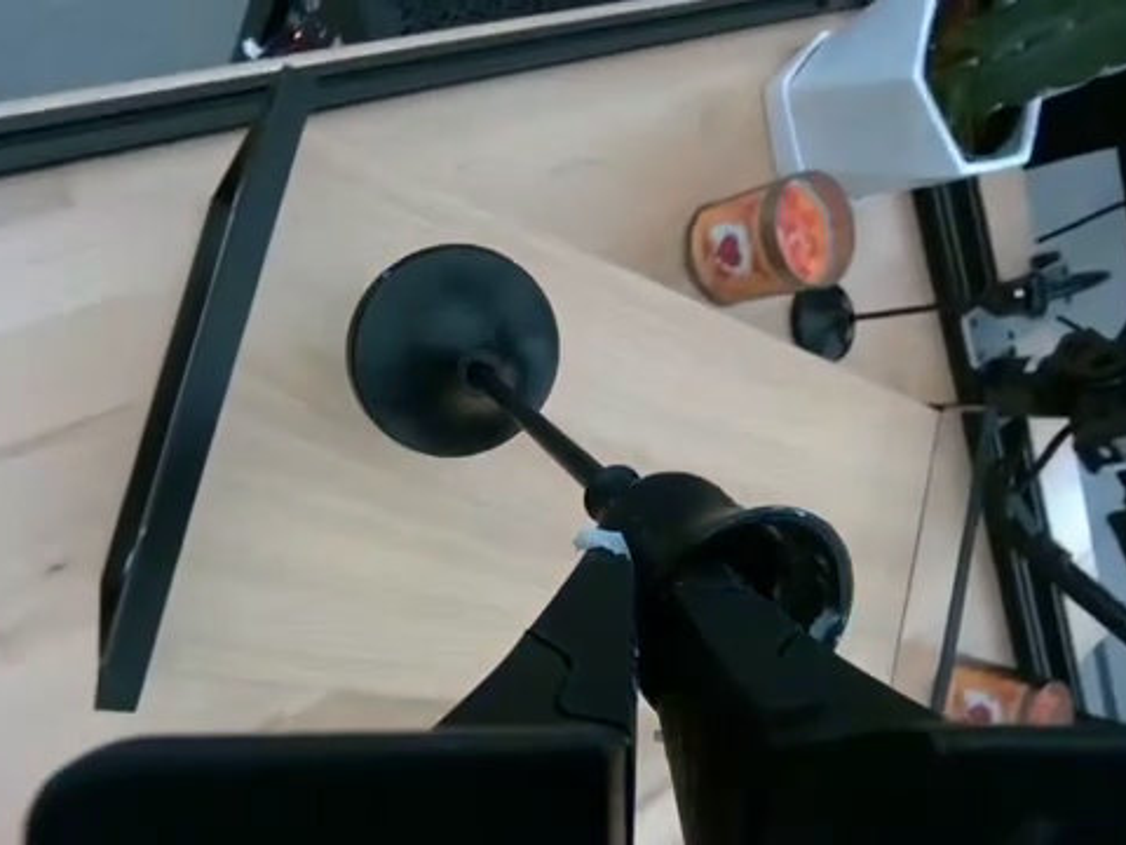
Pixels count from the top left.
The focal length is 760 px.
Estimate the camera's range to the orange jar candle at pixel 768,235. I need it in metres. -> 0.480 metres
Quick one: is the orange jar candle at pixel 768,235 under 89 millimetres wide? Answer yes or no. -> Yes
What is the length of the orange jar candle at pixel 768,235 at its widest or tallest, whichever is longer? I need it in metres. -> 0.111 metres
